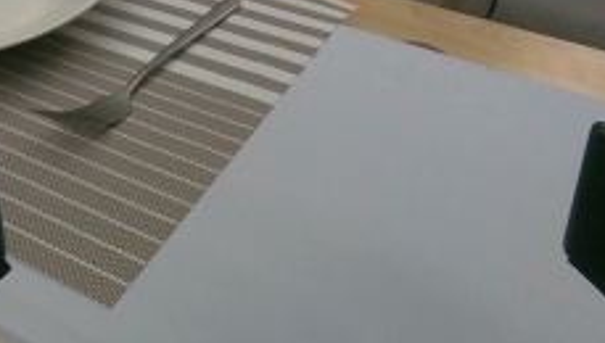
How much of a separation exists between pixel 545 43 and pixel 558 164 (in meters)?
0.16

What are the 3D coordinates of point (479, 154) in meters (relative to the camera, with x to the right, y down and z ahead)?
(0.093, -0.009, 0.315)

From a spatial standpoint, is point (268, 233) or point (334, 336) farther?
point (268, 233)

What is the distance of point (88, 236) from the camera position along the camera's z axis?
250 mm

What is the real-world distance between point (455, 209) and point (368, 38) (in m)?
0.16

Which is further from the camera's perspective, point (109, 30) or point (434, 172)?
point (109, 30)

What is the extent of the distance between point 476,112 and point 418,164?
0.06m

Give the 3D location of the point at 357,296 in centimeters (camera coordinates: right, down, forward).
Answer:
(2.2, 5.2, 24.4)

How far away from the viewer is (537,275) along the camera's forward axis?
0.26 metres

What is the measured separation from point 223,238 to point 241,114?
8.9 cm

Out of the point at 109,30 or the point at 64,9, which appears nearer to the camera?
the point at 64,9

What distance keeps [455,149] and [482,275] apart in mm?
82

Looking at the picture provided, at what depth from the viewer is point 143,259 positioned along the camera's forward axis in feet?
0.80

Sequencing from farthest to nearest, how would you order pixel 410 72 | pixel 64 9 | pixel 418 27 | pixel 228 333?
pixel 418 27
pixel 410 72
pixel 64 9
pixel 228 333

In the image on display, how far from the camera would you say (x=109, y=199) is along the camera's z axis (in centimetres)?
26.7

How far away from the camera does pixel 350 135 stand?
1.039ft

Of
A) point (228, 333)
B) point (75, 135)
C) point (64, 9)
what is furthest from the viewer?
point (64, 9)

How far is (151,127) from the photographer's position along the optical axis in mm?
306

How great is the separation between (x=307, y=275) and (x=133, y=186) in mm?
96

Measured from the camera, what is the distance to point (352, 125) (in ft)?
1.06

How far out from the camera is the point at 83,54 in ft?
1.15

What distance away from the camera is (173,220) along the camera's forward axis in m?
0.26

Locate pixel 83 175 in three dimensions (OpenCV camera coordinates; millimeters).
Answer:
(-109, 2, 276)
